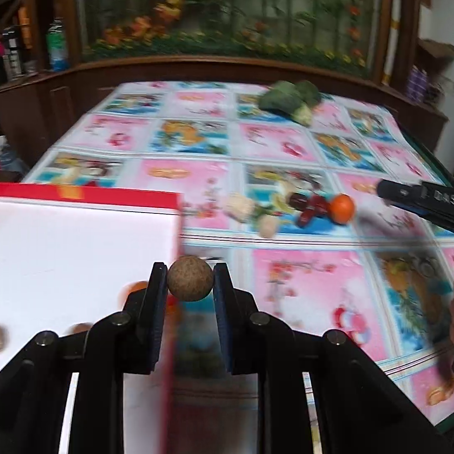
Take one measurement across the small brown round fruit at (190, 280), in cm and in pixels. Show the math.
Real size: about 2.1 cm
Endpoints: (190, 255), (190, 301)
Size in pixels = 301 - 255 = 46 px
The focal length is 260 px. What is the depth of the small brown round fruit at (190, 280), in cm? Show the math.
Distance = focal length * real size / size in pixels = 260 * 2.1 / 46 = 11.9 cm
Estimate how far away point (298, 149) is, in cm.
38.7
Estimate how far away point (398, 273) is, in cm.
20.1
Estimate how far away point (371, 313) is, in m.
0.17
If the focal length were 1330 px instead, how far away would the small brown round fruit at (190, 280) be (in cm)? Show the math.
Distance = focal length * real size / size in pixels = 1330 * 2.1 / 46 = 60.7 cm
